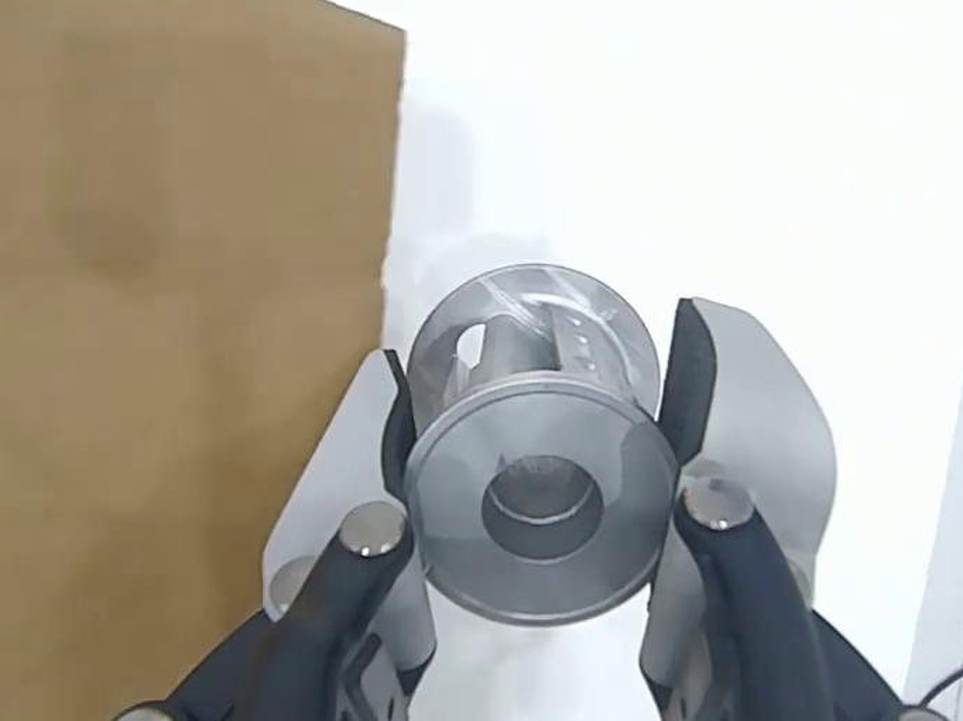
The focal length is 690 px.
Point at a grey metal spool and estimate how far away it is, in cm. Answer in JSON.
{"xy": [544, 473], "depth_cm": 10.4}
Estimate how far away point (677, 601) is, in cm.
8.9
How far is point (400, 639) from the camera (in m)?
0.09
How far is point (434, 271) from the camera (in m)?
0.23
